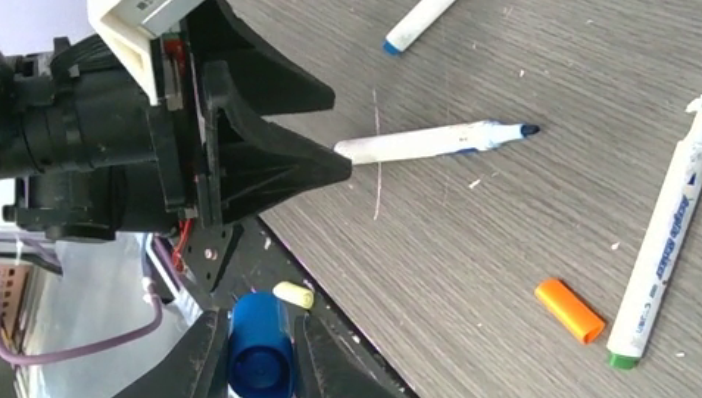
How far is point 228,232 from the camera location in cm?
49.0

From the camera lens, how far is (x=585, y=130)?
0.974 feet

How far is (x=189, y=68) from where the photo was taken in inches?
10.55

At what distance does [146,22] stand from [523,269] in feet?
0.661

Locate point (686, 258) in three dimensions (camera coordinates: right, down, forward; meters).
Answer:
(0.128, 0.024, 0.262)

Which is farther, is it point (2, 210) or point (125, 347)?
point (125, 347)

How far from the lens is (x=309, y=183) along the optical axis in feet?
1.133

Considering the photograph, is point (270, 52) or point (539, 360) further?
point (270, 52)

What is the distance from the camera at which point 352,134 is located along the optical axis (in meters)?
0.409

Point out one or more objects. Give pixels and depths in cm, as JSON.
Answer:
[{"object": "blue pen cap", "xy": [259, 348], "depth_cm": 12.5}]

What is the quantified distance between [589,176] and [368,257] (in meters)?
0.141

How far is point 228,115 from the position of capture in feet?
0.851

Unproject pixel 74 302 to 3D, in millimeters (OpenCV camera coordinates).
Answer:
(-352, 131, 764)

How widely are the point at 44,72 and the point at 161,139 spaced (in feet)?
0.201

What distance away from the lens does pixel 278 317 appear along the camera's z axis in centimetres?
14.0

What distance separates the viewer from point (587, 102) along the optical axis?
0.976 feet

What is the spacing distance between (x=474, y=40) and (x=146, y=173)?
261 millimetres

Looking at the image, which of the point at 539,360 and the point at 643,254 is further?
the point at 539,360
